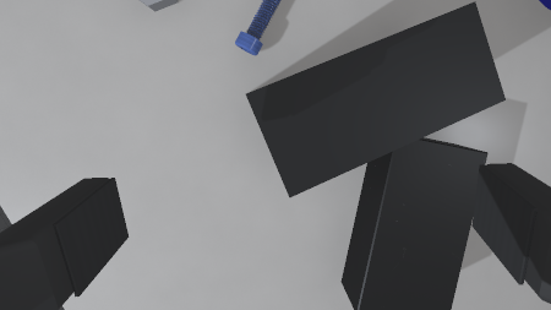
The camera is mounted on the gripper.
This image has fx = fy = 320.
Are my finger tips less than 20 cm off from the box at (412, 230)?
yes
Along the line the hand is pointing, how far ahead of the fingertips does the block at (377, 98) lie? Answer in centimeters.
about 5.9 cm
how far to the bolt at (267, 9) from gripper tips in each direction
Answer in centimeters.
2.1 cm left, 5.9 cm up and 11.8 cm forward
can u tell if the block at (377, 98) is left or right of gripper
right
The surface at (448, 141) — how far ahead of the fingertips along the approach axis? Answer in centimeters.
about 13.3 cm
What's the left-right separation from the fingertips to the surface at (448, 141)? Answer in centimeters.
10.6 cm right
